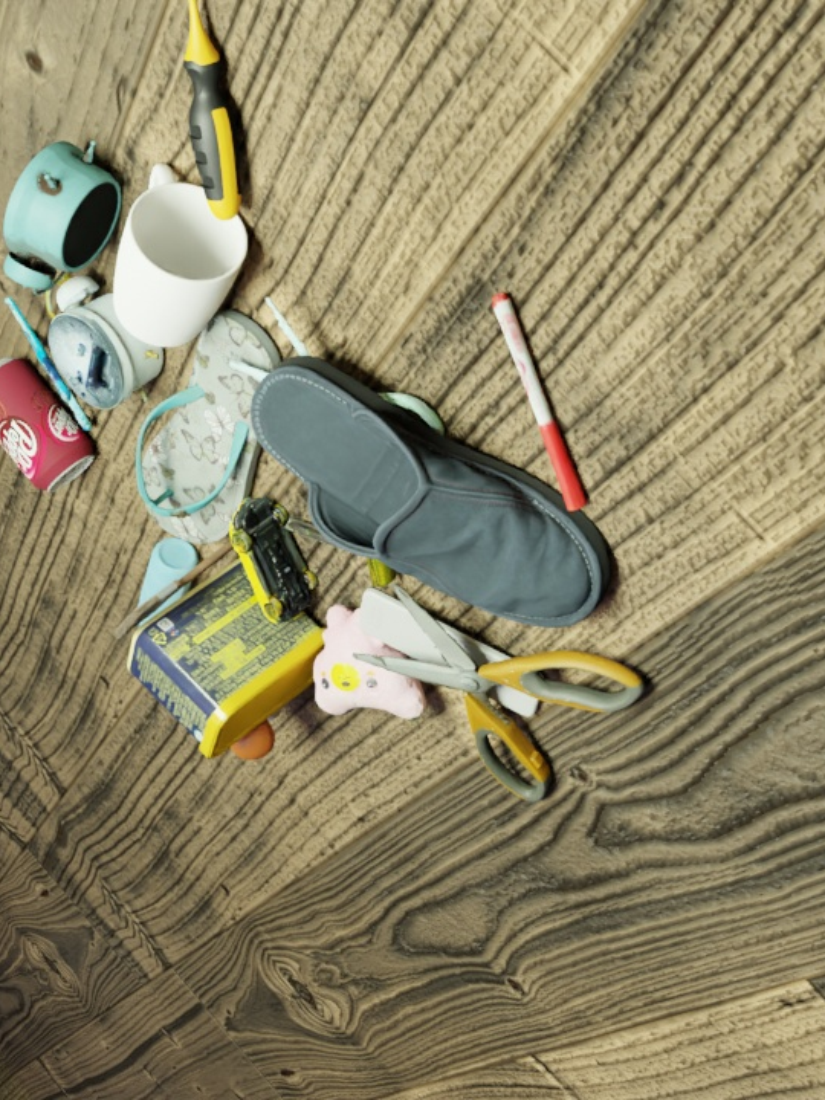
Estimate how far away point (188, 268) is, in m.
0.925
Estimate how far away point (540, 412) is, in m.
0.834
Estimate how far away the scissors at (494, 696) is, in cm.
98.9
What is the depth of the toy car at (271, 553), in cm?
109.6
